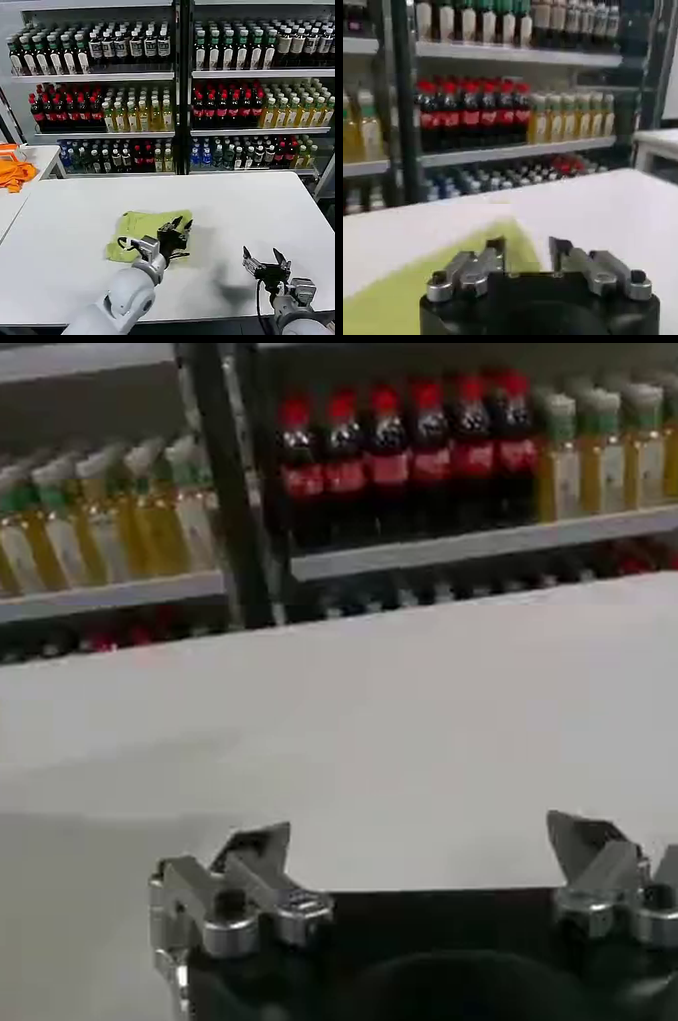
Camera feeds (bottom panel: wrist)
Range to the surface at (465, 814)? 348 millimeters.
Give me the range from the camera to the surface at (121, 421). 1343 millimeters.
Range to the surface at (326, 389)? 1303 millimeters.
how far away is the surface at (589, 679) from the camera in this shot 464 millimeters.
